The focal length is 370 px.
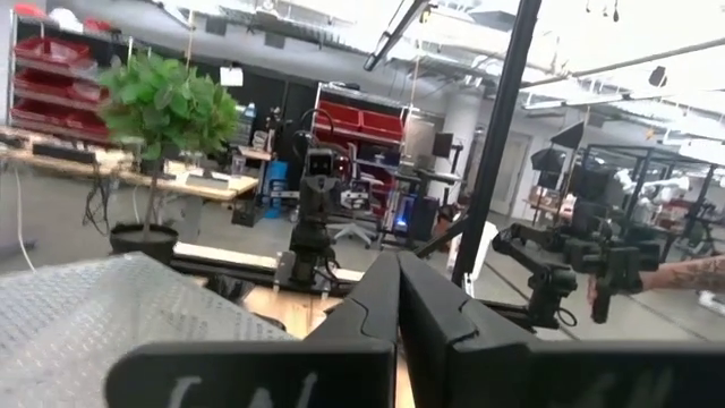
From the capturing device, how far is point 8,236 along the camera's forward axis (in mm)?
2537

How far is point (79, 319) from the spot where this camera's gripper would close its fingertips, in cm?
39.1

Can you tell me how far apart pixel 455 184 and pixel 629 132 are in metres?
2.876

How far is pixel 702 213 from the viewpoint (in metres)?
4.277

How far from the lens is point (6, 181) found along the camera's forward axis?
9.922ft

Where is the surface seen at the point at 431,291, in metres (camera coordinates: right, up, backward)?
(0.014, -0.018, -0.079)

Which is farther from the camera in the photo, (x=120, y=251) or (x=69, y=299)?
(x=120, y=251)

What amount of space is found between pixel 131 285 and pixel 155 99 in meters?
0.304

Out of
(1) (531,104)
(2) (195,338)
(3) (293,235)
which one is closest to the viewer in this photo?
(2) (195,338)

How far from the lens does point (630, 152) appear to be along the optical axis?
491.6 cm

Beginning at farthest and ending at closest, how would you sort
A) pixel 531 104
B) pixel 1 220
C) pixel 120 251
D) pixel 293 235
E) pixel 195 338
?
pixel 531 104
pixel 1 220
pixel 293 235
pixel 120 251
pixel 195 338

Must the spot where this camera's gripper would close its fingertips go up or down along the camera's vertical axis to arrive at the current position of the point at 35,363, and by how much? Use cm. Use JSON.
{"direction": "down", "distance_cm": 10.6}

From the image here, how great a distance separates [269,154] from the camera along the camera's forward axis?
14.648ft

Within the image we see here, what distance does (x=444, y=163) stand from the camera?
4292mm

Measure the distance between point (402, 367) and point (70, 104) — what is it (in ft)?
16.355

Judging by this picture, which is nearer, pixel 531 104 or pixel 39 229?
pixel 39 229

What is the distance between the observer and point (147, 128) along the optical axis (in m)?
0.592

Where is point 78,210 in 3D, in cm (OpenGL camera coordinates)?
(-271.8, -2.5, -343.7)

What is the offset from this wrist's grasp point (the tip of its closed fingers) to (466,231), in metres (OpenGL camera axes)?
(0.220, -0.036, -0.730)

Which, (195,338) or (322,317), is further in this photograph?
(322,317)

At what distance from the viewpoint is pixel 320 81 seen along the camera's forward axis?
16.033 ft

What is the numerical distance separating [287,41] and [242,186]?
3.352 metres

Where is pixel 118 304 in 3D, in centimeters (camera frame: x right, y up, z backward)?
(-26.7, -10.4, -39.2)

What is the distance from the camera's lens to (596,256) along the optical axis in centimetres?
79.3

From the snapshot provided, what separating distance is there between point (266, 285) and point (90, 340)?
49.1 cm

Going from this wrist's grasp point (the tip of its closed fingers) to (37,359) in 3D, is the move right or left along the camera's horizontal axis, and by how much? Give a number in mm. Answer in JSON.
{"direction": "left", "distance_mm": 277}

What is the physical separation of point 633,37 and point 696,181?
1880 mm
